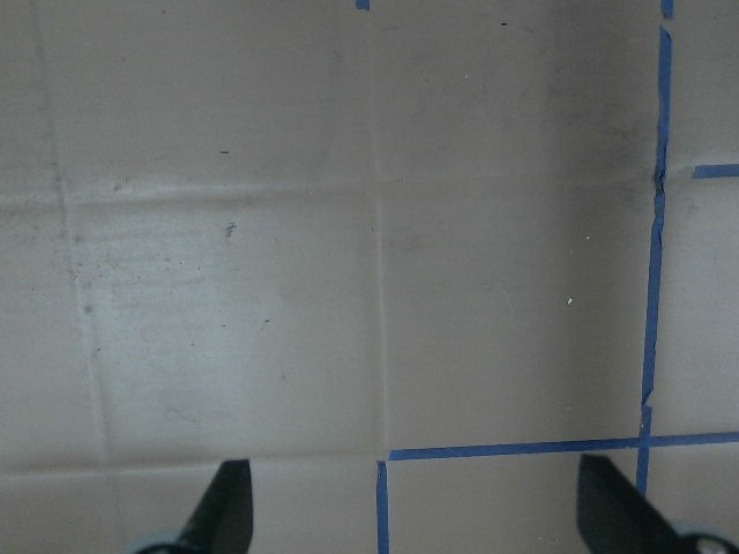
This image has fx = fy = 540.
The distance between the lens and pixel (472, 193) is 43.1 centimetres.
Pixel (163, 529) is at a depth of 47.9 centimetres.
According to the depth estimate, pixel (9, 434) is 46.1 centimetres from the camera.
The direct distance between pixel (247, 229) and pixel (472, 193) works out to 18.4 centimetres.
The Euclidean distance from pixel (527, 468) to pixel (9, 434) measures 45.4 centimetres.
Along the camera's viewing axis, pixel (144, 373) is 45.3 centimetres out.
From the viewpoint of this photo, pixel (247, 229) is 43.3 centimetres away.
